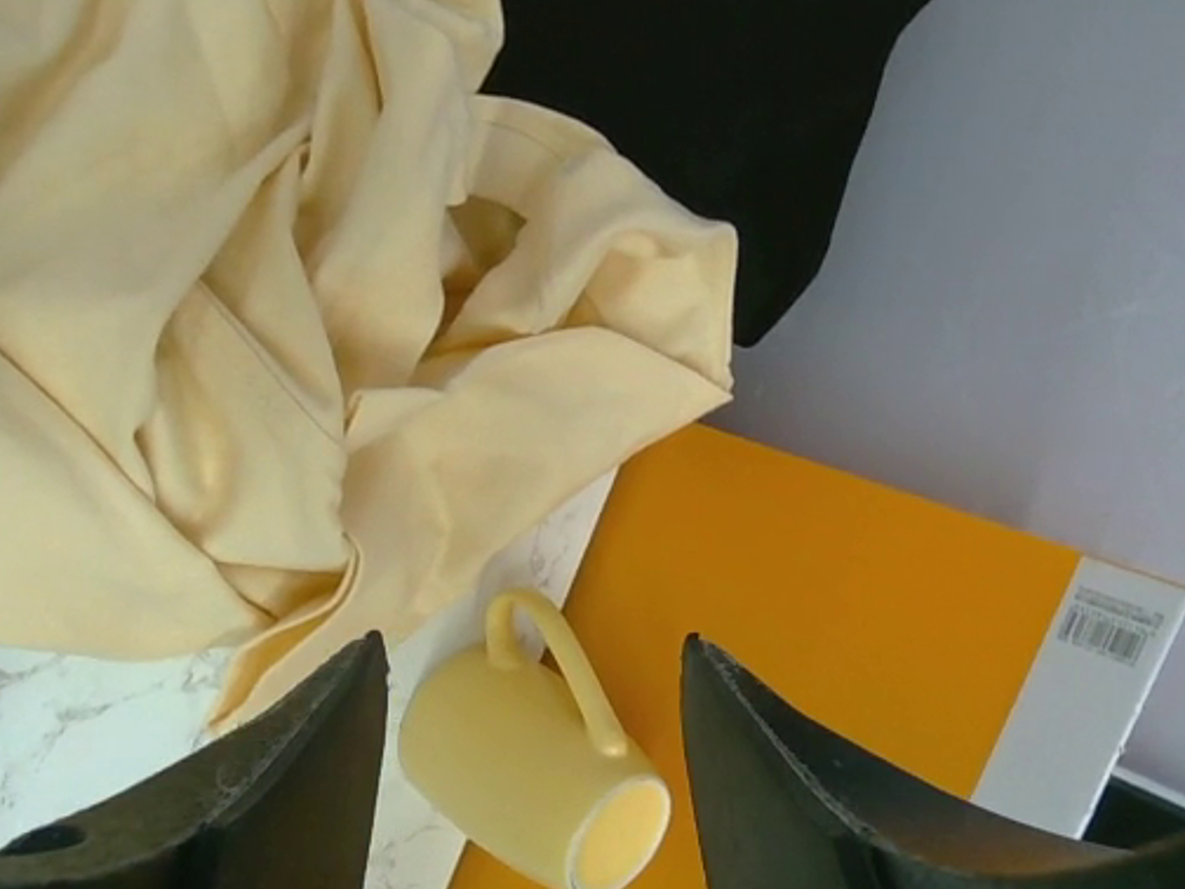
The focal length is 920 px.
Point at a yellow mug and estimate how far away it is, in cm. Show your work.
Location: (525, 779)
Endpoints: (446, 659), (649, 862)
Size in pixels = √((649 − 446)² + (862 − 659)²) = 287 px
Physical size ≈ 12.2 cm
Distance = focal length × physical size / size in pixels = 920 × 12.2 / 287 = 39.1 cm
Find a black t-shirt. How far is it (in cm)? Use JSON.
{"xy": [713, 85], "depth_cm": 37.0}
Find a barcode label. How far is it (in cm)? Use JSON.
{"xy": [1108, 631], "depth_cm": 31.2}
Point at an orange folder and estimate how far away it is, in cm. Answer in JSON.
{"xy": [854, 650], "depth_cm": 36.9}
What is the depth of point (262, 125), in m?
0.255
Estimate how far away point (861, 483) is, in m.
0.383
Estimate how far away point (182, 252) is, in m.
0.230
